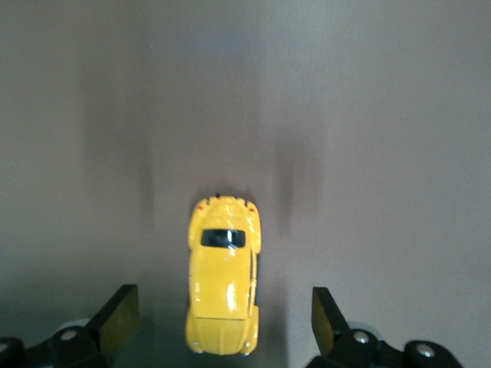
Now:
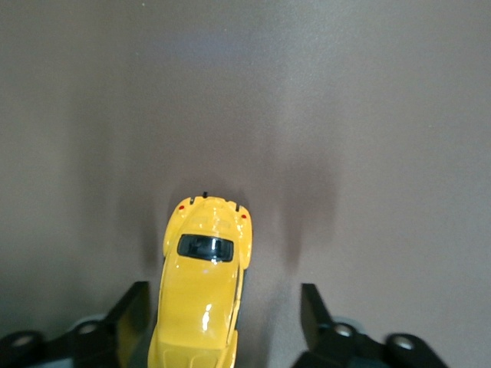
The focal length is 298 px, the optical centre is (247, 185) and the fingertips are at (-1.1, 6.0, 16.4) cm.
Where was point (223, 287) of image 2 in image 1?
[241, 269]
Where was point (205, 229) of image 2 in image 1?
[221, 223]
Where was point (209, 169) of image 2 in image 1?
[219, 172]
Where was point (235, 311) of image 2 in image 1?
[252, 288]
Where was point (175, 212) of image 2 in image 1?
[194, 212]
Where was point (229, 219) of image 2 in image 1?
[240, 213]
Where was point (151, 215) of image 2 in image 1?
[174, 216]
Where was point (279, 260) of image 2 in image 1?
[286, 244]
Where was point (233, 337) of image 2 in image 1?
[254, 311]
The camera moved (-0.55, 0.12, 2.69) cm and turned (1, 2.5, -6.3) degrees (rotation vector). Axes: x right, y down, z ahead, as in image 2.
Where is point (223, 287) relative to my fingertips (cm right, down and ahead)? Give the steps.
Same point in image 1: (241, 269)
Lens distortion: small
Corrected for the turn = (241, 269) rotated by (-1, -2.5, 6.3) degrees = (218, 273)
Shift in y = 273 − 287 = -14 px
Pixels from centre = 273 − 185 = 88 px
Depth = (focal length × move down − pixels from centre × move ahead) / shift = (298 × 0.12 − 88 × 2.69) / (-14) = (35.76 − 236.72) / (-14) = -200.96 / (-14) = 14.4 cm
Right of the camera = (x − centre x) × depth / focal length = (223 − 247) × 14.4 / 298 = -1.2 cm
Down from the camera = (y − centre y) × depth / focal length = (287 − 185) × 14.4 / 298 = 4.9 cm
Offset = (right, down, depth) − fingertips = (-1.2, 4.9, 14.4) − (-1.1, 6.0, 16.4) = (-0.1, -1.1, -2.0) cm
Between the fingers? maybe
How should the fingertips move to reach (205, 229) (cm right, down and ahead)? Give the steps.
Same point in image 1: (221, 223)
Lens distortion: small
Corrected for the turn = (221, 223) rotated by (-1, -2.5, 6.3) degrees = (203, 225)
Shift in y = 225 − 229 = -4 px, too small to triangulate
Estimated depth ≈ 14.4 cm
Right of the camera = (x − centre x) × depth / focal length = (205 − 247) × 14.4 / 298 = -2.0 cm
Down from the camera = (y − centre y) × depth / focal length = (229 − 185) × 14.4 / 298 = 2.1 cm
Offset = (right, down, depth) − fingertips = (-2.0, 2.1, 14.4) − (-1.1, 6.0, 16.4) = (-0.9, -3.9, -2.0) cm
Between the fingers? no
